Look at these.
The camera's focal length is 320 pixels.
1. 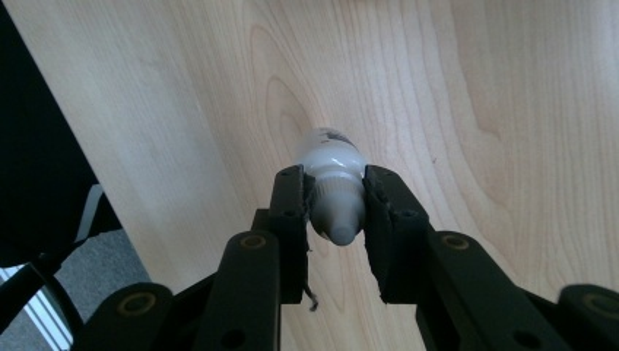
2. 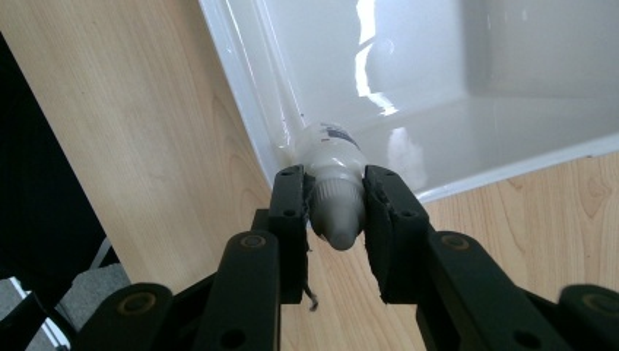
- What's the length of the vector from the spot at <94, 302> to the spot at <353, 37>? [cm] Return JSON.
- {"result_cm": 123.2}
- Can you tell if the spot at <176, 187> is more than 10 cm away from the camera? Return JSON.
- {"result": true}
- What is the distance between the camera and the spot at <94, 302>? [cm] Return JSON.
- {"result_cm": 105.2}
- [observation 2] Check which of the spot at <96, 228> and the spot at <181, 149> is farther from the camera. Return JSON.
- {"result": "spot at <96, 228>"}
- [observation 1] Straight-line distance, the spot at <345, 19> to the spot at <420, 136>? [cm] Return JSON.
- {"result_cm": 8.4}
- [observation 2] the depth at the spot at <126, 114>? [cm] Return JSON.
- {"result_cm": 23.6}
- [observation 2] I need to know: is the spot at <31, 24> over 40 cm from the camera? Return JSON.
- {"result": false}
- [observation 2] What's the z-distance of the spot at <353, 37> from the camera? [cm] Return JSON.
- {"result_cm": 22.5}
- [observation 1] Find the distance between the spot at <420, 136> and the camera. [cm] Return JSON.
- {"result_cm": 20.1}
